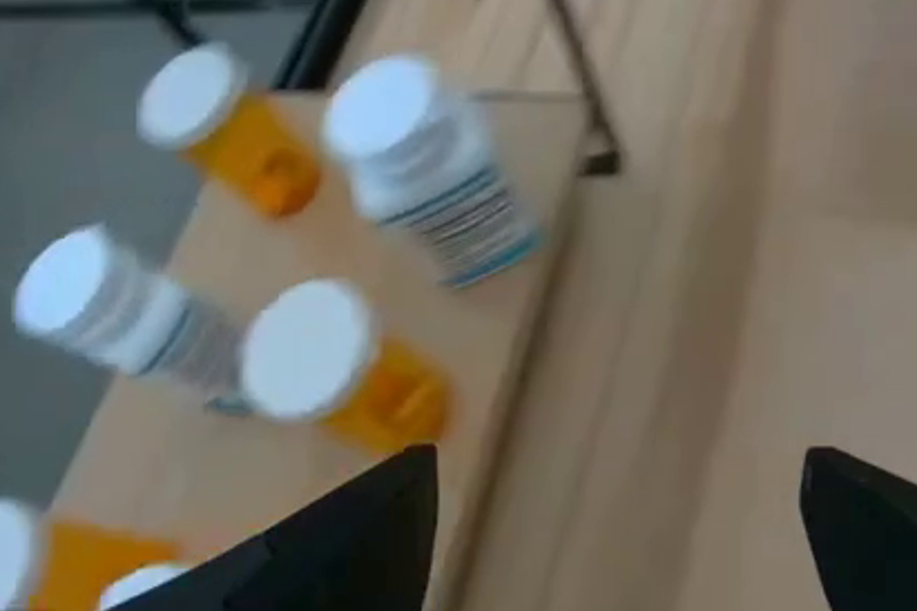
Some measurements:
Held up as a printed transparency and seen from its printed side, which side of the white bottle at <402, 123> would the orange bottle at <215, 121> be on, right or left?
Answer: left
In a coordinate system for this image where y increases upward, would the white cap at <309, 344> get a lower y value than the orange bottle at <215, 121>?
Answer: yes
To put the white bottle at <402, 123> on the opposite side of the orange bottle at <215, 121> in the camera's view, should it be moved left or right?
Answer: left
